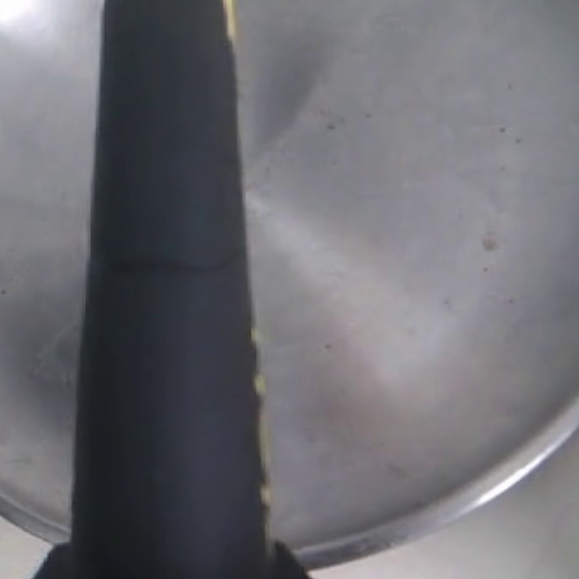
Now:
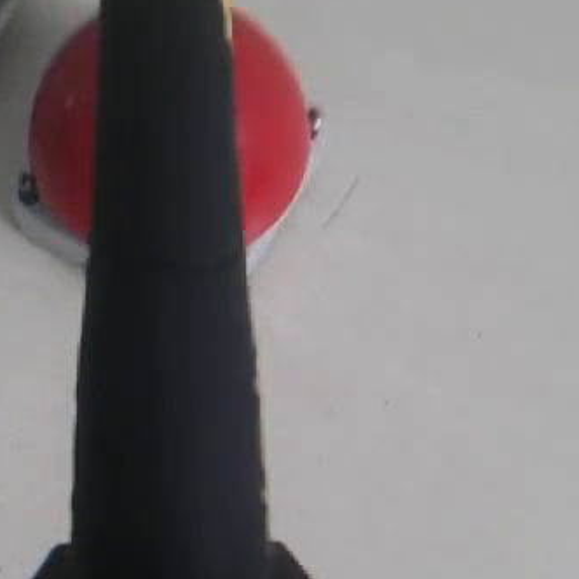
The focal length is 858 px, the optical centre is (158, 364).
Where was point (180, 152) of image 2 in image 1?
moved
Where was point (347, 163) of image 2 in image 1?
out of view
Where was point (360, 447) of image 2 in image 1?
out of view
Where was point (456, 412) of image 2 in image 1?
out of view
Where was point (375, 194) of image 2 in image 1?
out of view
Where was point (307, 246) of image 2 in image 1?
out of view
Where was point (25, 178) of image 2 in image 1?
out of view
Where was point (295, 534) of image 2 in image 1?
out of view
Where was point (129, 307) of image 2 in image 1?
moved
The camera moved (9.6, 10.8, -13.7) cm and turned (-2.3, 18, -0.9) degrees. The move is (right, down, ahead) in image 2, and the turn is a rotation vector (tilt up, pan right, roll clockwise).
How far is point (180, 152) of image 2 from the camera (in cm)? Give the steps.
In image 1: it moved, so can't triangulate
Depth by eye ≈ 10.2 cm
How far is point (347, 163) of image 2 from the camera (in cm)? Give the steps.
In image 1: out of view, so can't triangulate
Depth by eye ≈ 32.0 cm
